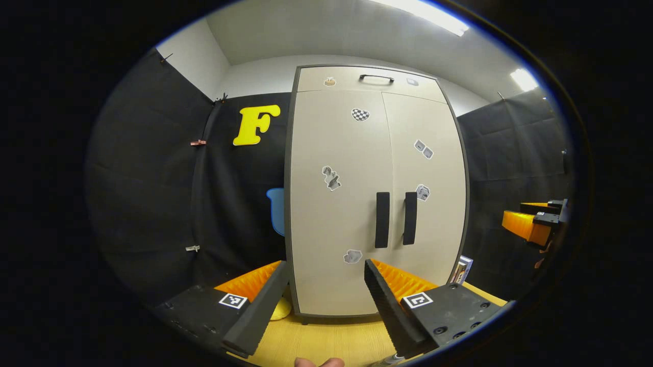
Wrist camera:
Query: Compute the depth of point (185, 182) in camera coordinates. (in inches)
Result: 26.3 inches
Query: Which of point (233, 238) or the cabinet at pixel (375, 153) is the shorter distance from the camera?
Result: the cabinet at pixel (375, 153)
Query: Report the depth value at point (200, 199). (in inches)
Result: 29.7 inches
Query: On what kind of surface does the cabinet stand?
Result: The cabinet stands on a light, wood-coloured surface.
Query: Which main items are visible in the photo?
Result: Cabinet, yellow and blue shapes, stickers, gripper fingers
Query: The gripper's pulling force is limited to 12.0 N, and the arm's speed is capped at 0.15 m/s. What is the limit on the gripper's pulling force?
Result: The gripper's pulling force is limited to 12.0 N.
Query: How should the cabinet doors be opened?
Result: Grasp a door handle and pull gently
